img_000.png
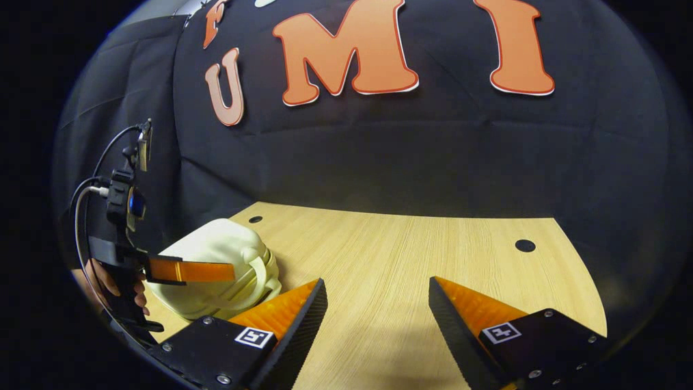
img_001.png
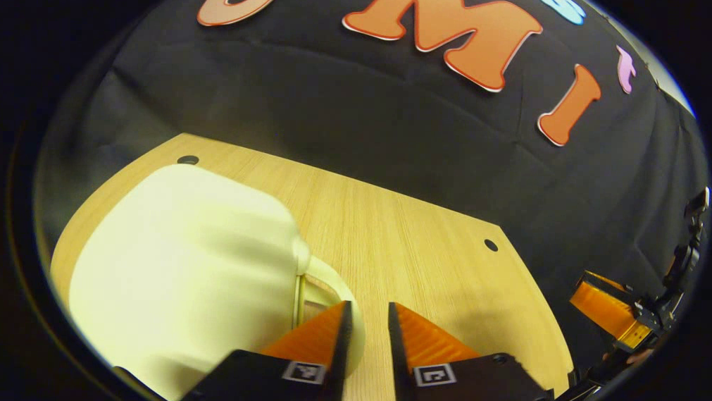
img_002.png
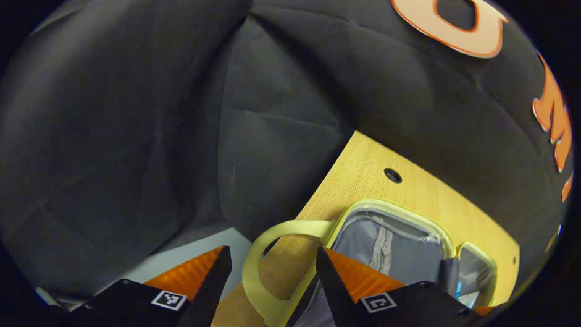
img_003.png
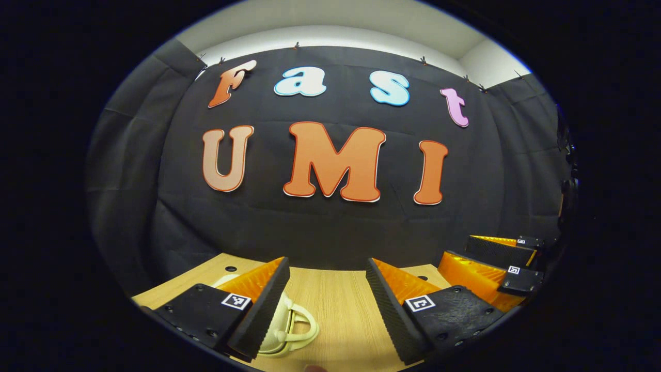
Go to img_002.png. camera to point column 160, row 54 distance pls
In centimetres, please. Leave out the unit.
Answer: 28.6
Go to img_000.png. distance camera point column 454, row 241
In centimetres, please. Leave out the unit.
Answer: 46.5
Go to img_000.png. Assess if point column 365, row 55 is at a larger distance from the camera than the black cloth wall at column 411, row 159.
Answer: no
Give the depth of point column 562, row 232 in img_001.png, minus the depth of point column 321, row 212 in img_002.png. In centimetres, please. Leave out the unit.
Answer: 24.5
